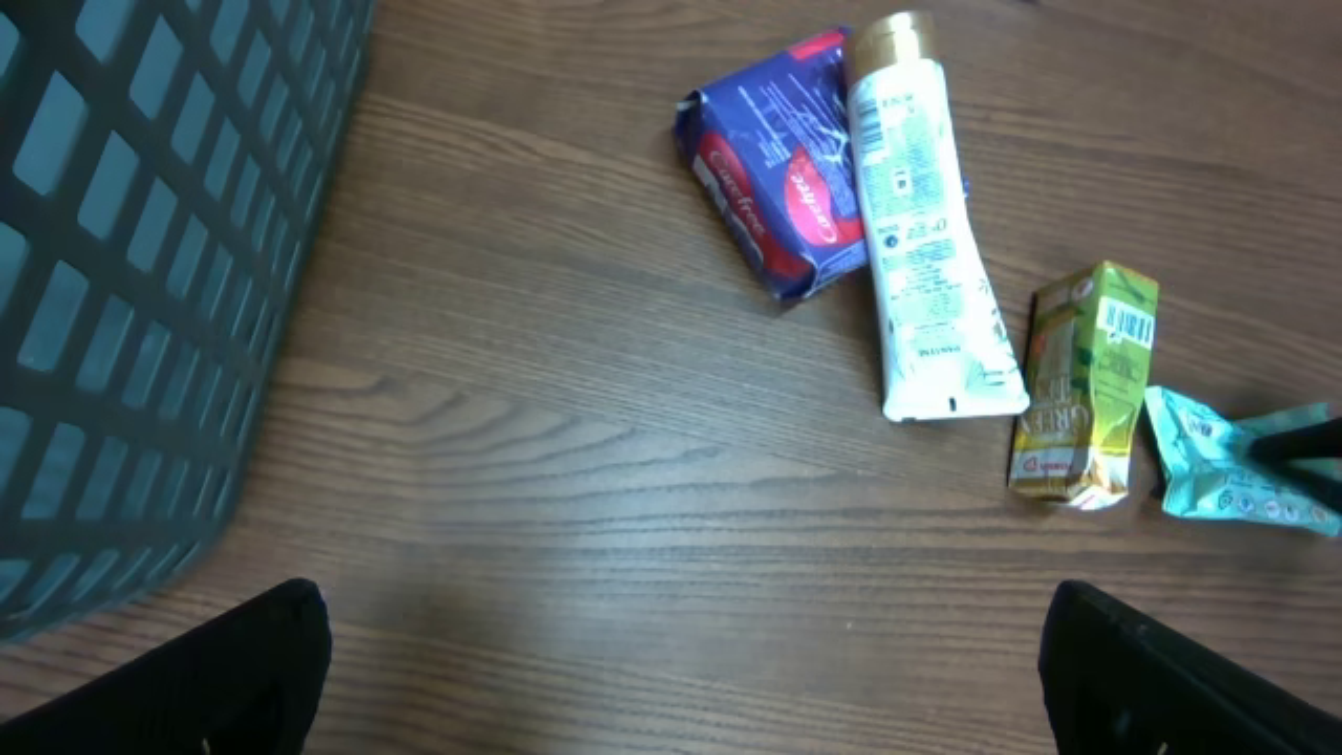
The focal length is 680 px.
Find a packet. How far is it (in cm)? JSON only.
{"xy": [1093, 334], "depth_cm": 37.5}
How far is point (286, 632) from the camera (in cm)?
8.6
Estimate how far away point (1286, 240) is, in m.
0.489
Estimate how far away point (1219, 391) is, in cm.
44.7
